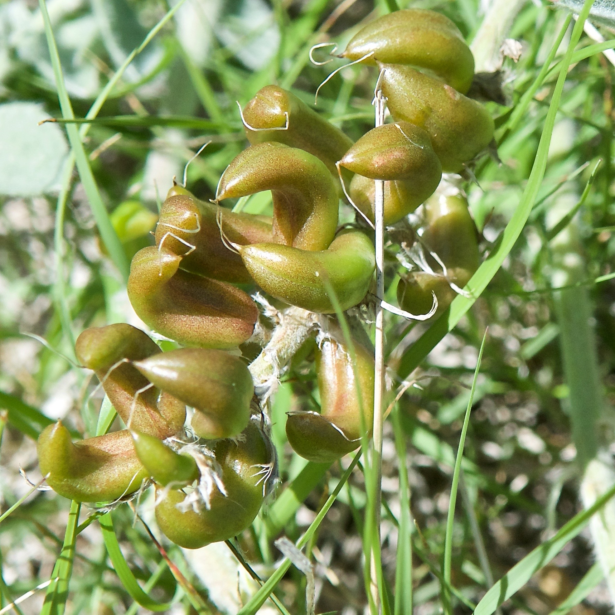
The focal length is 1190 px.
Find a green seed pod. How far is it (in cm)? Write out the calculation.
Pixel: (337, 399)
Edge pixels: (317, 460), (358, 332)
Size in the image = sqrt((358 - 317)^2 + (460 - 332)^2) = 134 px
True size ≈ 1.8 cm
Distance from the camera = focal length * true size / size in the image = 1190 * 1.8 / 134 = 16.0 cm
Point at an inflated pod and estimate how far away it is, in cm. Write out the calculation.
Pixel: (314, 271)
Edge pixels: (247, 270), (374, 270)
Size in the image = 374 - 247 = 127 px
True size ≈ 1.6 cm
Distance from the camera = focal length * true size / size in the image = 1190 * 1.6 / 127 = 15.0 cm
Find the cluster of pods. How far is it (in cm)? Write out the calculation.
Pixel: (279, 270)
Edge pixels: (116, 499), (462, 41)
Size in the image = sqrt((462 - 116)^2 + (499 - 41)^2) = 574 px
True size ≈ 7.4 cm
Distance from the camera = focal length * true size / size in the image = 1190 * 7.4 / 574 = 15.3 cm
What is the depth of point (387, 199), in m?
0.162
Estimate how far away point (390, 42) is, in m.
0.168
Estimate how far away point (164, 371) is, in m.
0.140
